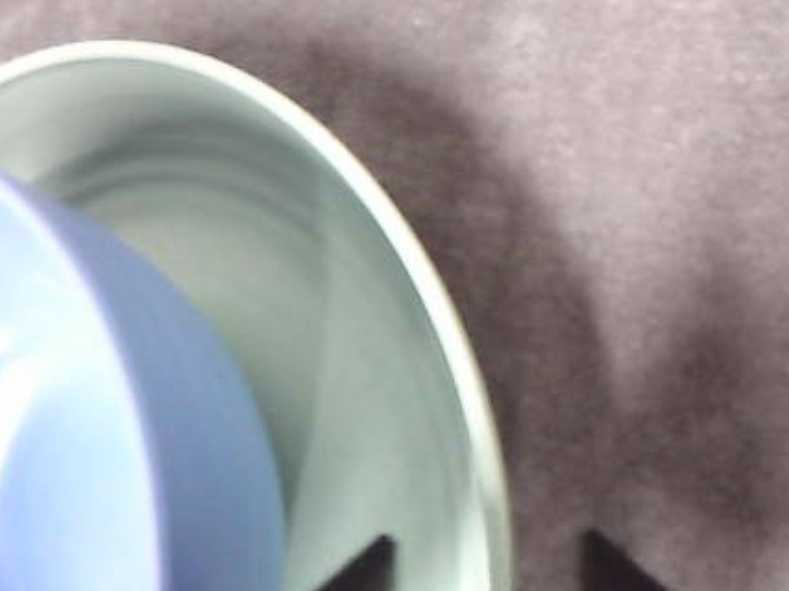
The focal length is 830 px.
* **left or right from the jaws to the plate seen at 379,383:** Left
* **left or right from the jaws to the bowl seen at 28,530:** Left
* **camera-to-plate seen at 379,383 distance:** 15 cm
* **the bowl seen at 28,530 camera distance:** 18 cm
